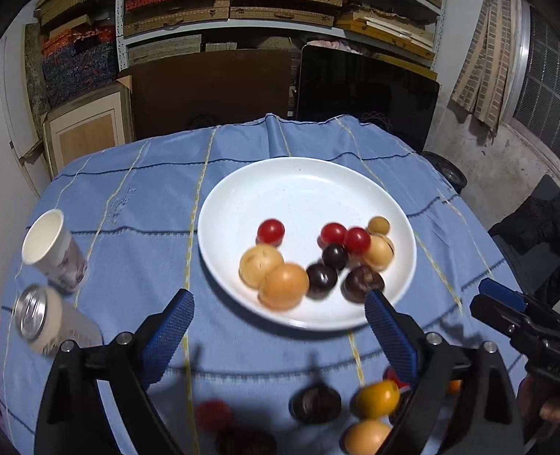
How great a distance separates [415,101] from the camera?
1105 millimetres

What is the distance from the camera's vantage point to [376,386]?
0.465 feet

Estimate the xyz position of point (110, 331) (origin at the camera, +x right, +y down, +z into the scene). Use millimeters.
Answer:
(-177, 108, 169)

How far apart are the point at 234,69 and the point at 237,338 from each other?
1163 mm

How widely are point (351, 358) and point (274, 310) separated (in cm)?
9.0

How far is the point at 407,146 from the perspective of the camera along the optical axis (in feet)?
1.598

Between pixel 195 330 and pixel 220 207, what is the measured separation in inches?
5.78

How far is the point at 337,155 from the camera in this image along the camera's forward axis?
1.352 feet

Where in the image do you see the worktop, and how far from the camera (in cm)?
[134, 194], 31.0 cm

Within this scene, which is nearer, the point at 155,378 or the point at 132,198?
the point at 155,378

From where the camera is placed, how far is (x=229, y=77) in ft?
3.075

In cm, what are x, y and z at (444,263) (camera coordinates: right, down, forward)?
(22.8, 4.8, 25.2)

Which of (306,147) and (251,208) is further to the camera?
(306,147)

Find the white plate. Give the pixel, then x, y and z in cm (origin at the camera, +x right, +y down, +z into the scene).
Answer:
(304,183), at (3.7, -6.6, 33.7)

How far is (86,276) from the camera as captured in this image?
0.656 feet

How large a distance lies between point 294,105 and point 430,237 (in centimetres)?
109.7

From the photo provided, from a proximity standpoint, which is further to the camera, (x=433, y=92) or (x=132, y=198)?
(x=433, y=92)

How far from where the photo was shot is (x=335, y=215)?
11.94 inches

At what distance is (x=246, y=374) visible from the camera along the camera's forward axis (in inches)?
6.59
